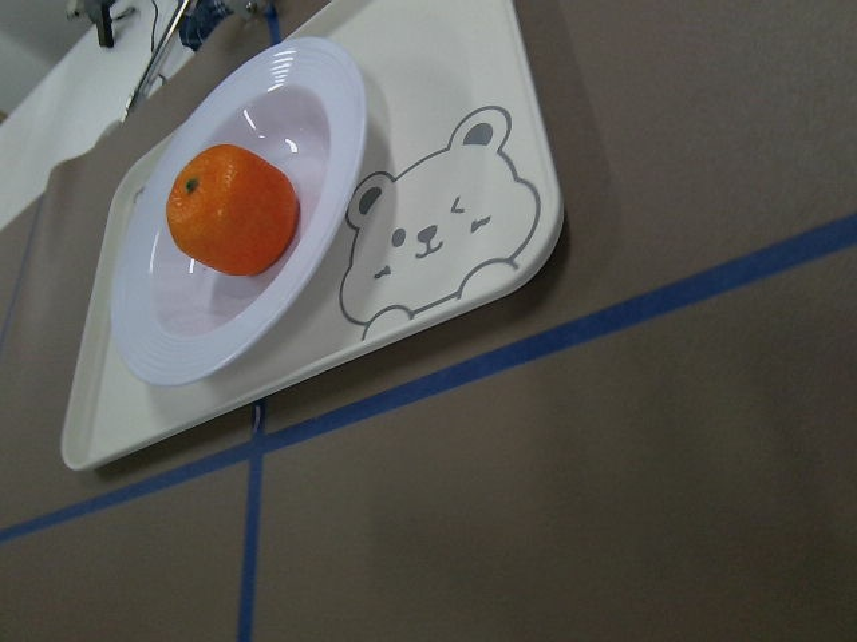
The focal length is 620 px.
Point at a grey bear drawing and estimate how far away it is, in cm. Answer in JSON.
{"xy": [457, 214], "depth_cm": 28.7}
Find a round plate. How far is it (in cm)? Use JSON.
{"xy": [185, 317], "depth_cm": 35.1}
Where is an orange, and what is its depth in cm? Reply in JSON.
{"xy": [230, 203], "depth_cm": 30.8}
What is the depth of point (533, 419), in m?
0.231
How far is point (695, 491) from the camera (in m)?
0.193
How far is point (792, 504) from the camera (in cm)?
17.8
